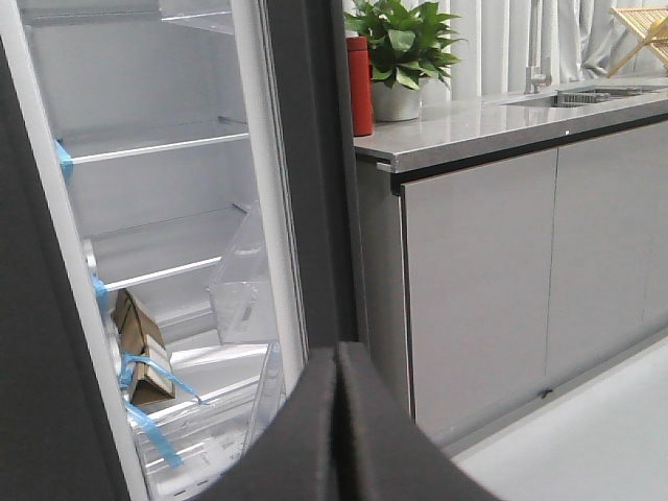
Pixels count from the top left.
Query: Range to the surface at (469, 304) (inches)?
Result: 52.4in
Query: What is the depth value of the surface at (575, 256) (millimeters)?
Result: 1490mm
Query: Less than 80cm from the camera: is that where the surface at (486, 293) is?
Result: No
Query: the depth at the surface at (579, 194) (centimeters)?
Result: 144.1cm
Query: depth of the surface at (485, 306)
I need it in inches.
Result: 53.6in
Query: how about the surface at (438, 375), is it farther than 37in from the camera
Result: Yes
